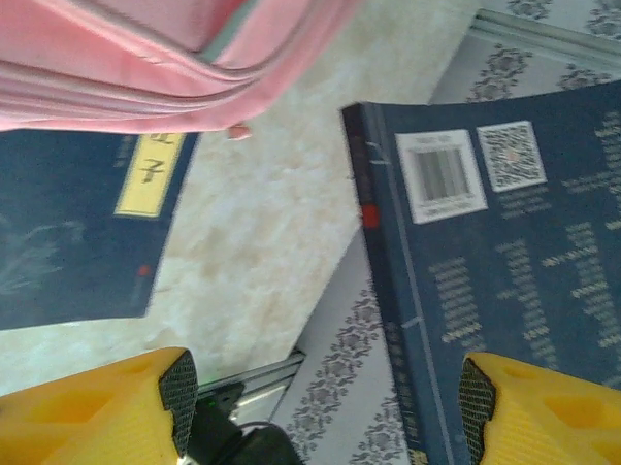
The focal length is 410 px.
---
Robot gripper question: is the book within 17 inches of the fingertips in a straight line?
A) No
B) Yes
B
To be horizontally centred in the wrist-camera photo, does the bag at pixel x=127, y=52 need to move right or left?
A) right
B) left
A
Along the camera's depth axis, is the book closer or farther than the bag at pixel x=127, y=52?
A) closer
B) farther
B
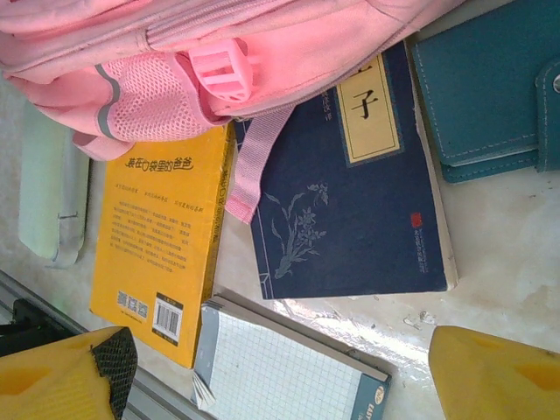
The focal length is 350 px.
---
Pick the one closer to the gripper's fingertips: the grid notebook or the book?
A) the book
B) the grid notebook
A
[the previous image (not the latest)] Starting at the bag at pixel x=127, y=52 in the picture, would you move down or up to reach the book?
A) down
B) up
A
